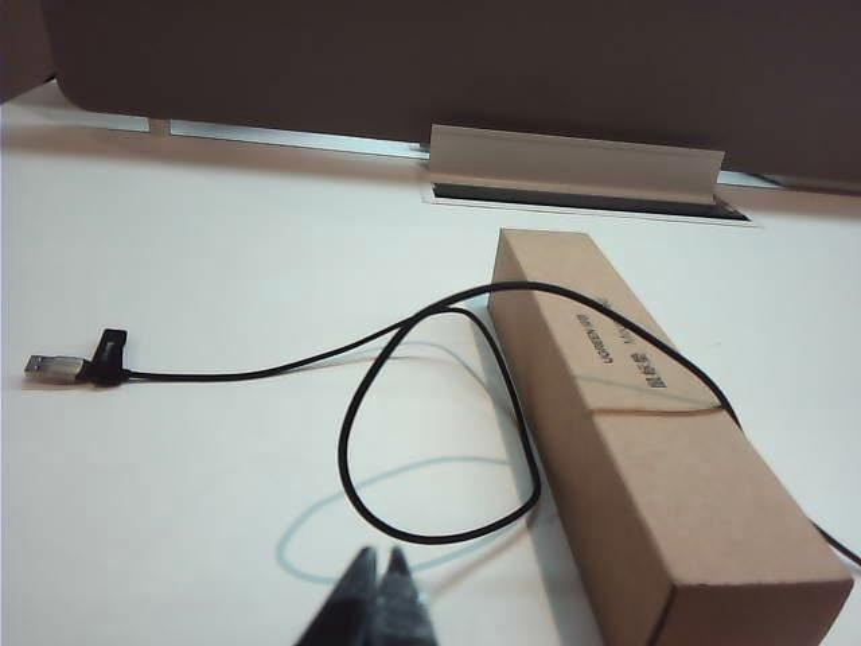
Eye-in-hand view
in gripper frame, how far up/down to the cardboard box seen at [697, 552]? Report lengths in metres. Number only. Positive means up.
-0.087
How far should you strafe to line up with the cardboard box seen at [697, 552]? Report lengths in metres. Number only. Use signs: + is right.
+0.094
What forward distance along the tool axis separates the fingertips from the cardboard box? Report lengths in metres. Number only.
0.079
